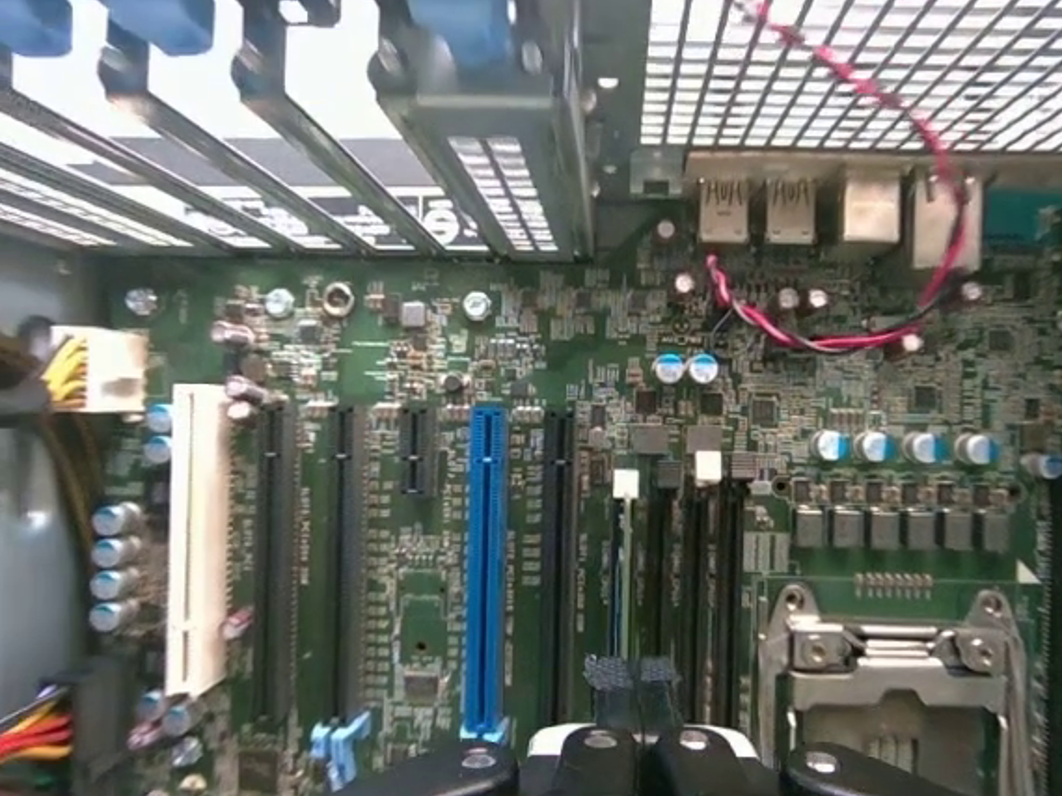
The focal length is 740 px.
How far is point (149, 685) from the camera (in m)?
0.212
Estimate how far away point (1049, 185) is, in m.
0.192
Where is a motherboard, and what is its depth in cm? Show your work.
Pixel: (474, 478)
Edges: (108, 551), (1048, 518)
Span in the image = sqrt((1048 - 108)**2 + (551 - 518)**2) = 941 px
True span ~ 27.0 cm
Depth = focal length * true span / span in the image = 740 * 27.0 / 941 = 21.2 cm
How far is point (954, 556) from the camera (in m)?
0.210
